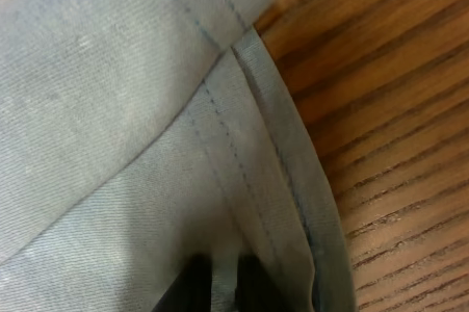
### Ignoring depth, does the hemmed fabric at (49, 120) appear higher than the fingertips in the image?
yep

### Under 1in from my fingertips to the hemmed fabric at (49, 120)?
nope

